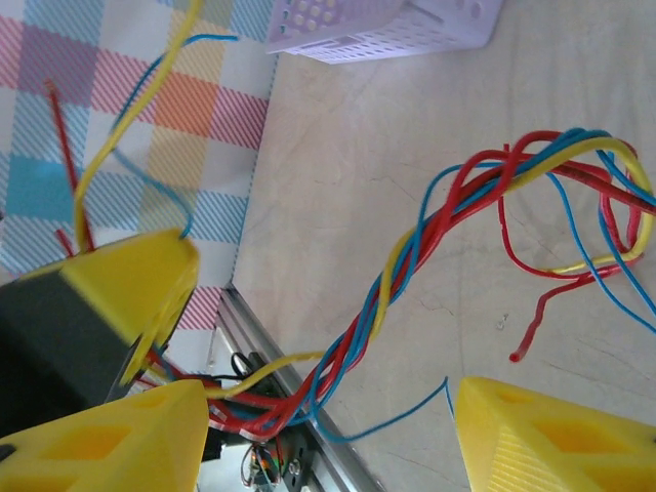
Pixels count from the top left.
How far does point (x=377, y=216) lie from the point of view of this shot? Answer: approximately 0.360m
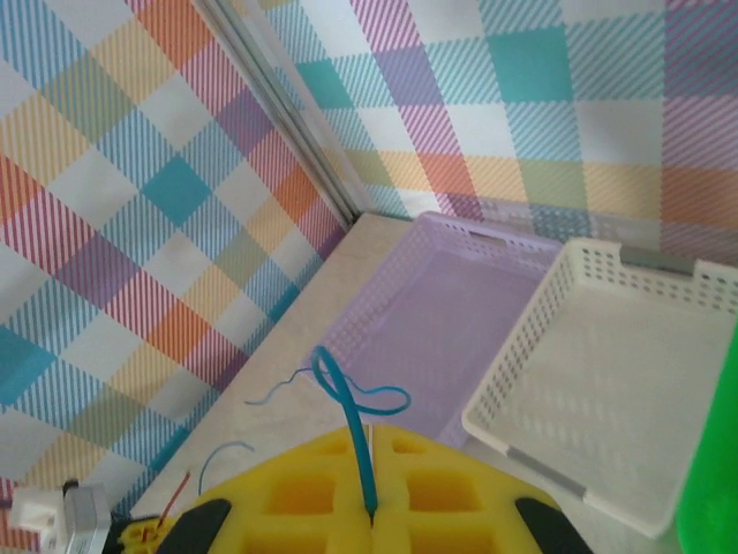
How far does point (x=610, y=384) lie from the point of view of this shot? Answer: approximately 0.541m
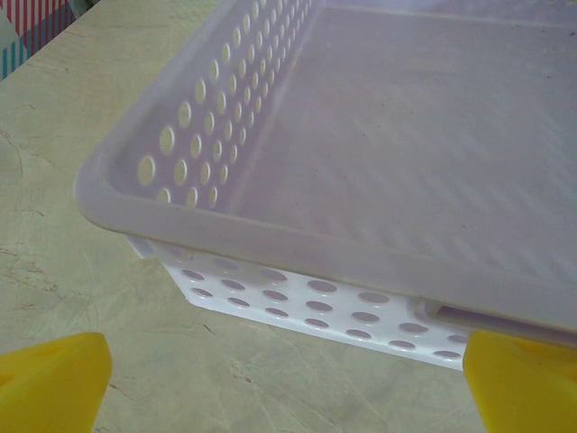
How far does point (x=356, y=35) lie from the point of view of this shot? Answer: approximately 0.297m
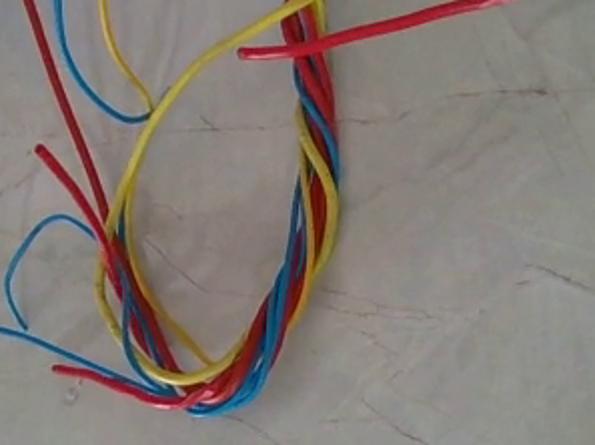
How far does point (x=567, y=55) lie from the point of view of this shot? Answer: approximately 0.202m
